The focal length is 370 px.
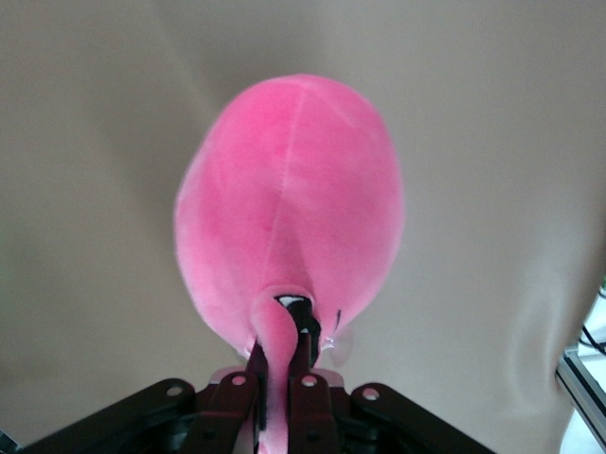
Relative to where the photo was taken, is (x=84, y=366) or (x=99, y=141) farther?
(x=84, y=366)

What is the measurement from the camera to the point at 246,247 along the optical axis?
167mm

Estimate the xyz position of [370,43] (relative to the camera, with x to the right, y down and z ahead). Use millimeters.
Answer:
(66, -191, 372)

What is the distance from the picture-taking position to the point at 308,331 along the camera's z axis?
15.2 centimetres

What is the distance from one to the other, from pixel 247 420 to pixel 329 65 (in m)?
0.365

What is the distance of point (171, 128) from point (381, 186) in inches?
12.73

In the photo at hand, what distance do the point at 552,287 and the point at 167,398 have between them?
60.2cm

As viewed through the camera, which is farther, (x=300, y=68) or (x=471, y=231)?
(x=471, y=231)

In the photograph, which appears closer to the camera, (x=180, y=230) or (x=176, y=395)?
(x=176, y=395)

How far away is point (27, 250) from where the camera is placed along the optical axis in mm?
526

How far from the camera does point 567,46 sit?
0.369 m

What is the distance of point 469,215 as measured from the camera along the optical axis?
48.0cm

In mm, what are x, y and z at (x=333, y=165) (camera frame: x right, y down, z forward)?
(13, -32, 177)

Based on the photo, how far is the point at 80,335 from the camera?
2.039 ft

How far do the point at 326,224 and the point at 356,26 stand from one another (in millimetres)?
282

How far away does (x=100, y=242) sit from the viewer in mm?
516

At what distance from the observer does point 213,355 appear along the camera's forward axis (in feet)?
2.121
